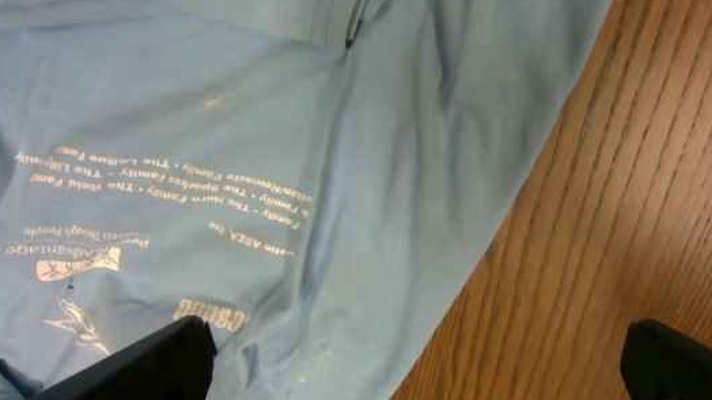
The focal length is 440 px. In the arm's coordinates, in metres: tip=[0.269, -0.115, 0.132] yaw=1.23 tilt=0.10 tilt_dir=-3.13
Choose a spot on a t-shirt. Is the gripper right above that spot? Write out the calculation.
T-shirt: pixel (256, 180)
Where the gripper would land: (428, 156)
Gap right in the picture: about -0.092 m
Gap up in the picture: about -0.015 m
Picture right, in the arm's axes = (cos(yaw), sin(yaw)) = (cos(1.23), sin(1.23)) = (0.334, 0.942)
Picture up, in the arm's axes = (-sin(yaw), cos(yaw)) = (-0.942, 0.334)
Move = gap right * picture right + gap up * picture up = -0.092 * (0.334, 0.942) + (-0.015) * (-0.942, 0.334) = (-0.017, -0.092) m
Target = tip + move = (0.269, -0.115) + (-0.017, -0.092) = (0.252, -0.207) m
Distance to move = sqrt((-0.017)^2 + (-0.092)^2) = 0.094 m
Lined up (within 0.02 m)? 0.094 >= 0.02, so no
